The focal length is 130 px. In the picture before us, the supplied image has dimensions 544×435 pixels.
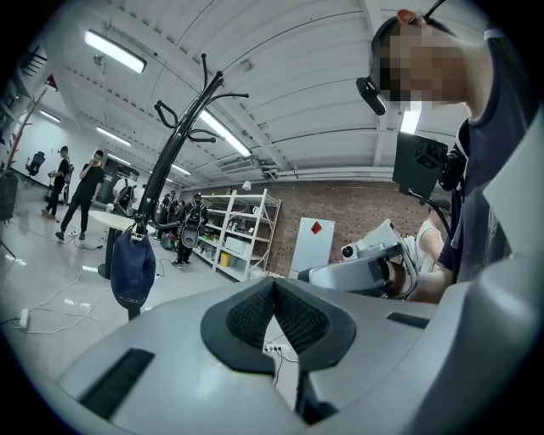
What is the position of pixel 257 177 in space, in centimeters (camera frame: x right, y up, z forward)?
(-39.1, 98.2, 327.7)

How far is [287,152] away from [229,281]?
2930mm

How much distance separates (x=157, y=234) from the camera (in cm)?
315.7

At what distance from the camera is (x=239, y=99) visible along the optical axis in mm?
1493

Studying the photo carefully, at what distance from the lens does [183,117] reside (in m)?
0.34

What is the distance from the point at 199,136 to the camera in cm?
240.0

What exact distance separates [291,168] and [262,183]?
88.4 cm

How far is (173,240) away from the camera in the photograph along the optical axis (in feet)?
9.71

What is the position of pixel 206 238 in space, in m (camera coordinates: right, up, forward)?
(-1.819, -0.664, 3.280)

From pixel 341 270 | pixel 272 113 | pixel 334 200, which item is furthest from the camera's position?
pixel 334 200

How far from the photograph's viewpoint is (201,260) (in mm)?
3089

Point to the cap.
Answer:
(133, 271)

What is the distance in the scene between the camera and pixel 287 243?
102.77 inches

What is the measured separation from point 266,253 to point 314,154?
2.31m

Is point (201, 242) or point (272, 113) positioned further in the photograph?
point (201, 242)

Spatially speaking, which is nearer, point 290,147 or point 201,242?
point 290,147

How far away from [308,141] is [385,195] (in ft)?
5.66

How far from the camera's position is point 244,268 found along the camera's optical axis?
279.5 centimetres
